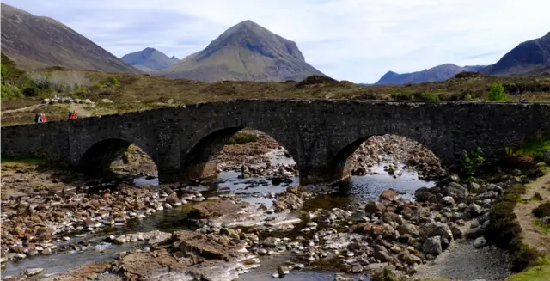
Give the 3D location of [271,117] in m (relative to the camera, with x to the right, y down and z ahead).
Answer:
(-0.24, -1.46, 31.98)

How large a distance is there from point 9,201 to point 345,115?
2051 cm

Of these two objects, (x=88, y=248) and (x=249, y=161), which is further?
(x=249, y=161)

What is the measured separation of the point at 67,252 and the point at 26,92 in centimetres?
6441

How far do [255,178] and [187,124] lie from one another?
596 centimetres

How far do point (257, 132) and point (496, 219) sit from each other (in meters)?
40.0

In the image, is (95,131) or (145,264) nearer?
(145,264)

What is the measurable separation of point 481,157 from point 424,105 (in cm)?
395

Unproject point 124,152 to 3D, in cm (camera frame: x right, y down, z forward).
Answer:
(-1268, 101, 4259)

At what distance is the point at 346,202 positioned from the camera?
26.5m

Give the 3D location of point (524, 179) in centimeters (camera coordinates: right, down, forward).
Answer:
(1082, 168, 2197)

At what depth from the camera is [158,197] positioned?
30094 millimetres

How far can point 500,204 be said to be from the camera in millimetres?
18266

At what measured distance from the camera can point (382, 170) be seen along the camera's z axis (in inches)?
1406

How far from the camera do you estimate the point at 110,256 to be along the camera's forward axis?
18984mm

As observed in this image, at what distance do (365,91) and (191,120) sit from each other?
4224 cm

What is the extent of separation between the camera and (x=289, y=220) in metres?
23.1

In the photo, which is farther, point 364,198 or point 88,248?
point 364,198

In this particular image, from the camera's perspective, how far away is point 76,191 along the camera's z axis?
110ft

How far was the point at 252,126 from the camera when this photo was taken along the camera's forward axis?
3247 cm

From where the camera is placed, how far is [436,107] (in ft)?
88.4

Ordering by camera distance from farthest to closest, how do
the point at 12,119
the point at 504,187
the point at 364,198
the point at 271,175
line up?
1. the point at 12,119
2. the point at 271,175
3. the point at 364,198
4. the point at 504,187

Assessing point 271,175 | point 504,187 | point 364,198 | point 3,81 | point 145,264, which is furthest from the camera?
point 3,81
